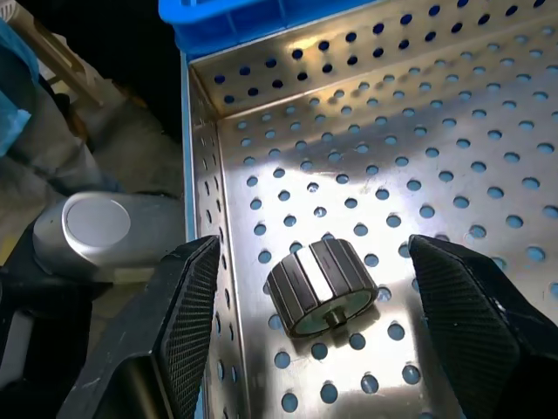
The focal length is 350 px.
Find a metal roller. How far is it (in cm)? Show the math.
Position in the image: (320, 285)
Edges: (275, 306), (364, 268)
Apparent size = √((364 − 275)² + (306 − 268)²) = 97 px
True size ≈ 3.0 cm
Distance from the camera = focal length × true size / apparent size = 350 × 3.0 / 97 = 10.8 cm
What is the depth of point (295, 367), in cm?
11.9
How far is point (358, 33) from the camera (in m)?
0.17
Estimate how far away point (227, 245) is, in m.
0.15
